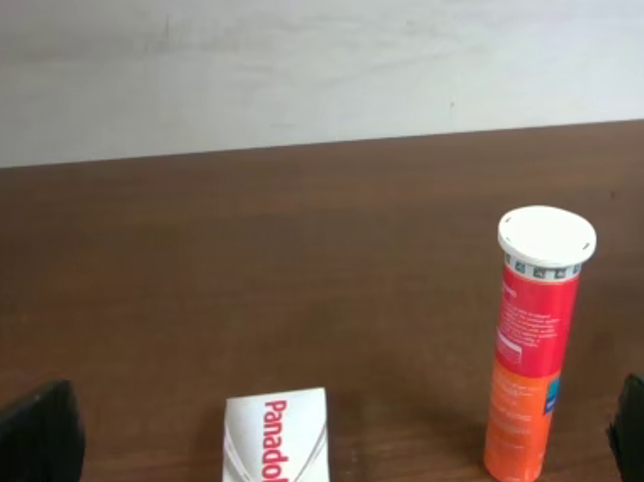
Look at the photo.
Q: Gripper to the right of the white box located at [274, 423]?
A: Yes.
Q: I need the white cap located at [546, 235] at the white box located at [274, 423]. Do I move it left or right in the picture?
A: Left.
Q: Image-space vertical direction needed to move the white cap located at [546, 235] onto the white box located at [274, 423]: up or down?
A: Down.
